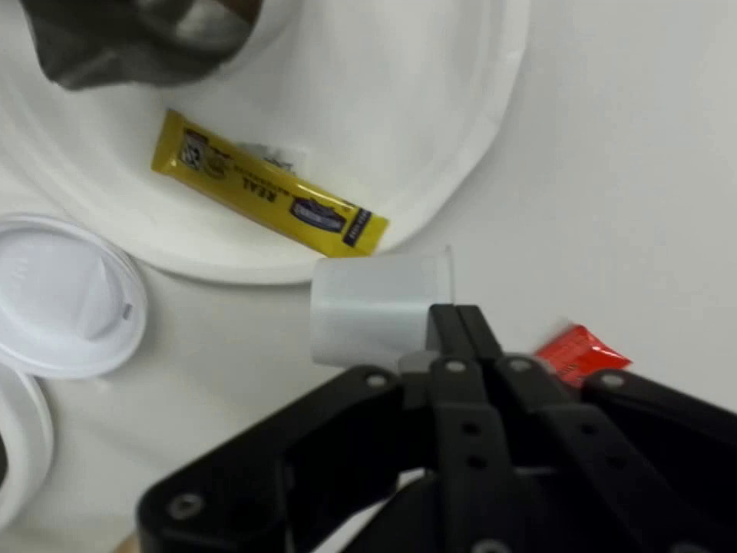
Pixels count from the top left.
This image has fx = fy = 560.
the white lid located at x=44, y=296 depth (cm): 28
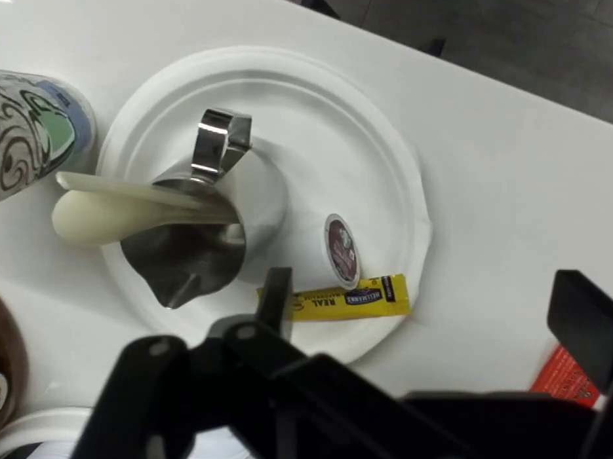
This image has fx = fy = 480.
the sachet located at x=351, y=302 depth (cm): 33
